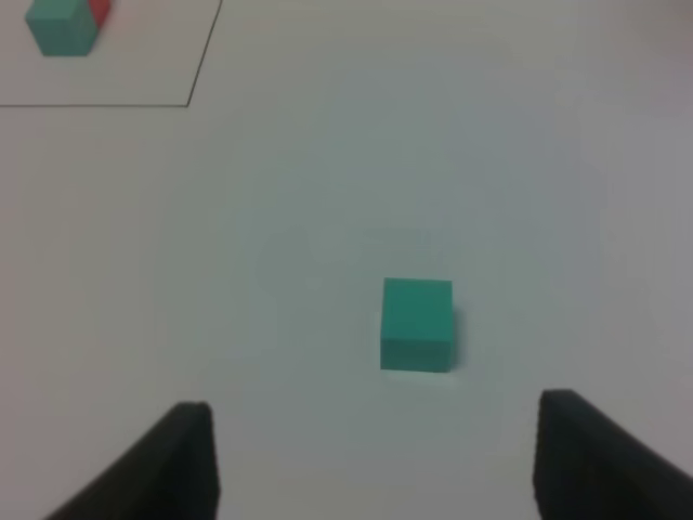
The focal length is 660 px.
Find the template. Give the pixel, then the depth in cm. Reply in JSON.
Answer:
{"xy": [141, 65], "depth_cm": 57.2}

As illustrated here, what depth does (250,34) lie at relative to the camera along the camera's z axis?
596 mm

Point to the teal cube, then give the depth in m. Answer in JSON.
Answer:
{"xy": [417, 326], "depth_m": 0.368}

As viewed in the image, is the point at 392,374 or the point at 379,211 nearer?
the point at 392,374

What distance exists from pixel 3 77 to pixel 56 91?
0.05 metres

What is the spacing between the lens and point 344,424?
1.222ft

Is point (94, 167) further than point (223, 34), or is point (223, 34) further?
point (223, 34)

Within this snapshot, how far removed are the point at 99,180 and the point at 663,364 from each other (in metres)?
0.40

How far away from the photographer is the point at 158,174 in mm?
493

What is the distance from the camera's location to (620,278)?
0.42 m

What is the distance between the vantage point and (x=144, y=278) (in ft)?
1.43

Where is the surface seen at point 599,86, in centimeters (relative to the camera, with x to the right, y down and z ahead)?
(20.3, -14.1, 53.9)

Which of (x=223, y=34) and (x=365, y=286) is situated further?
(x=223, y=34)

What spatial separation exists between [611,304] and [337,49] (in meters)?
0.32

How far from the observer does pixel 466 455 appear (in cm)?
36.0

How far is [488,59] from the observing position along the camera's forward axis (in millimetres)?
565

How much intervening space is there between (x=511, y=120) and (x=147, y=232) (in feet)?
0.94

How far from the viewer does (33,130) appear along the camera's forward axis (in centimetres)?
52.4

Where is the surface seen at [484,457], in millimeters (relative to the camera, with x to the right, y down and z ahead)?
(73, 106, 359)
